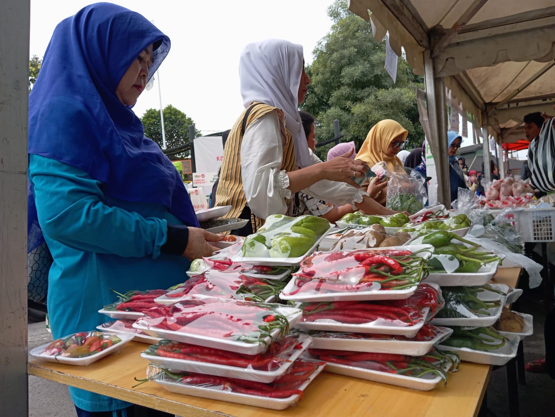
### Estimate how far from the lens the woman in white hijab near (279, 144) is. In cm, please. Just the number.
186

### I'd like to know the distance between the woman in white hijab near (279, 144) and the spot at (53, 67). In cm, please. Just the number.
75

### how about the spot at (9, 69), is it farther than 200 cm from the camera
no

### Distance of the spot at (70, 112) from the lens (cm)? Just the number.
133

